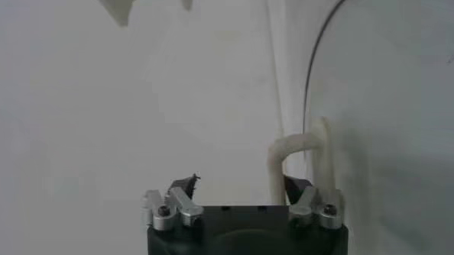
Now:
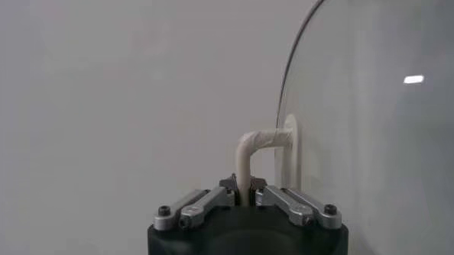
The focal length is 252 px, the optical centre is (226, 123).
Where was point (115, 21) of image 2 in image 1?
[28, 58]
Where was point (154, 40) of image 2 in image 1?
[70, 76]
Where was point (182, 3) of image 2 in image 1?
[99, 40]
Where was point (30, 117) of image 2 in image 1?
out of view
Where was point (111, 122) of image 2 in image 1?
[24, 163]
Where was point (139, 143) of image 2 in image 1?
[56, 183]
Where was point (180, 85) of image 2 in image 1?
[99, 122]
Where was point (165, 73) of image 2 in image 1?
[83, 110]
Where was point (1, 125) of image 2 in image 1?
out of view
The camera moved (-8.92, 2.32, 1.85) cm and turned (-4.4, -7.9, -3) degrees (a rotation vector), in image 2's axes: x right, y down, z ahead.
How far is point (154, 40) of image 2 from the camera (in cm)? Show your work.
Match in image 1: (70, 76)
Lens distortion: small
Without the rotation = (70, 76) rotated by (4.4, 7.9, 3) degrees = (115, 53)
Disparity in x = 115 − 154 = -39 px
Pixels from centre = 115 − 226 = -111 px
Depth = (focal length × move right − pixels from centre × move ahead) ÷ disparity = (252 × (-8.92) − (-111) × 1.85) ÷ (-39) = (-2247.84 − (-205.35)) ÷ (-39) = -2042.49 ÷ (-39) = 52.4 cm
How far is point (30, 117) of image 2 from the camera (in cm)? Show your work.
Match in image 1: out of view, so can't triangulate
Depth ≈ 55.5 cm
